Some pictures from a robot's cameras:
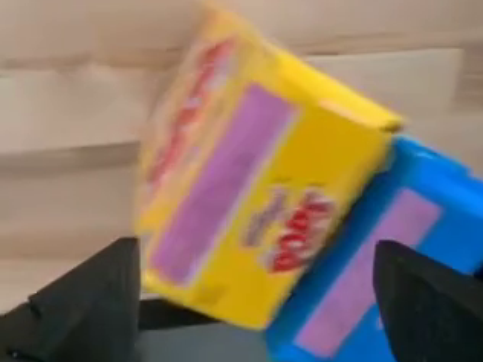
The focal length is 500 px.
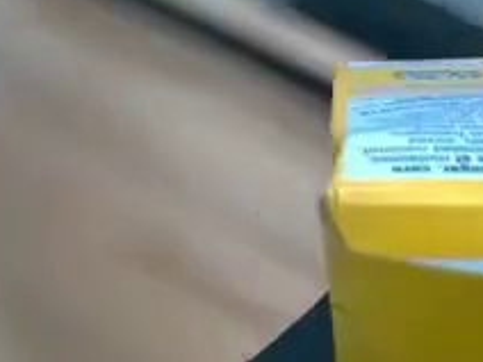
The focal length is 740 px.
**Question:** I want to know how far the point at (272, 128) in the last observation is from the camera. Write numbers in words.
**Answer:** twenty inches

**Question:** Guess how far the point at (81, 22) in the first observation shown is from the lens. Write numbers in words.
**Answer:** eight inches

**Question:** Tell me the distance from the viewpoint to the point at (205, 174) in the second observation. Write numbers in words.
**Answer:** twenty inches

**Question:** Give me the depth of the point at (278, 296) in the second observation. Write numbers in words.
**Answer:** eighteen inches

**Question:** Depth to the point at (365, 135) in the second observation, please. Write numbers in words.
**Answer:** three inches

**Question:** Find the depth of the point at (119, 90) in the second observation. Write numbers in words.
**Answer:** twenty-one inches

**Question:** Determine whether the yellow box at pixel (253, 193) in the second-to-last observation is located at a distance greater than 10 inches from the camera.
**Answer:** no

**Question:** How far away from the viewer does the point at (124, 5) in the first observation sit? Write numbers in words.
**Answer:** eight inches

